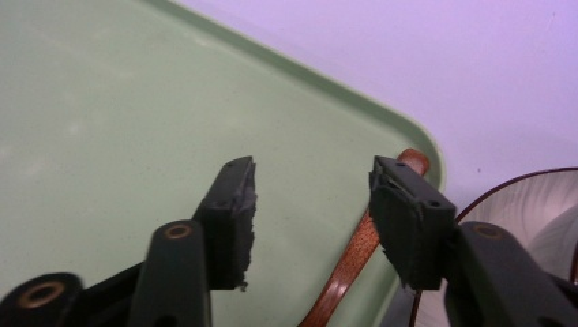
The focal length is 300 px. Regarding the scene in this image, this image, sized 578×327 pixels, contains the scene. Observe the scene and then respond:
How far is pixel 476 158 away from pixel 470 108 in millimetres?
35

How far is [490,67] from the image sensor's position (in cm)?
19.6

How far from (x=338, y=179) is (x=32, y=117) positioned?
19.8 cm

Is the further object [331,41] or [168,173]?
[331,41]

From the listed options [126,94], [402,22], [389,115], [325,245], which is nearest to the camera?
[325,245]

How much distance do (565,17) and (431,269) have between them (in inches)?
9.79

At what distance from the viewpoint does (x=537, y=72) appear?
0.632ft

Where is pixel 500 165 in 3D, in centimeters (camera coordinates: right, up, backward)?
(12.2, -0.1, -16.9)

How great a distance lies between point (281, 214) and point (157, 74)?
5.06 inches

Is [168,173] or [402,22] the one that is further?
[402,22]

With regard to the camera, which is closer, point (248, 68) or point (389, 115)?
point (389, 115)

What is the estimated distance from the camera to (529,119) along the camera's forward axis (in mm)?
180

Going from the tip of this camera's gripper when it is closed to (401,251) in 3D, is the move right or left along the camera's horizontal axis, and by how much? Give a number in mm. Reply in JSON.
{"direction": "right", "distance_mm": 21}

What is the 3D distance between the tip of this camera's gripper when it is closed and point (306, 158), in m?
0.059

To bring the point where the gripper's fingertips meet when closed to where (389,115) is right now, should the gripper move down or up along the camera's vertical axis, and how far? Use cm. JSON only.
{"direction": "up", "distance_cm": 3.4}

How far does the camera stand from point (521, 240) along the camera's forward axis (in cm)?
14.2

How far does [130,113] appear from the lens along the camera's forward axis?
0.615ft

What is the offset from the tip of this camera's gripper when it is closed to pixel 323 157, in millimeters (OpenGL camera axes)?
(11, 10, -58)

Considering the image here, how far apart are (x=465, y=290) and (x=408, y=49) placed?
0.182 m

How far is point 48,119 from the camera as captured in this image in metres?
0.188

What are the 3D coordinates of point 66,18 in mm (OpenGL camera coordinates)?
(-169, 110, -224)

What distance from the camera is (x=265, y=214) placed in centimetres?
15.9

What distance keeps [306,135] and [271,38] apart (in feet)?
0.276

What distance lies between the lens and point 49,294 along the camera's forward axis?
5.2 centimetres

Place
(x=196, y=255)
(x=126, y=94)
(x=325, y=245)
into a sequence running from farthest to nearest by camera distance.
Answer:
(x=126, y=94) > (x=325, y=245) > (x=196, y=255)

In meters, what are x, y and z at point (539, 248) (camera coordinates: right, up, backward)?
(0.116, -0.040, -0.137)

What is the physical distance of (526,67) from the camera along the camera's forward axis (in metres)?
0.195
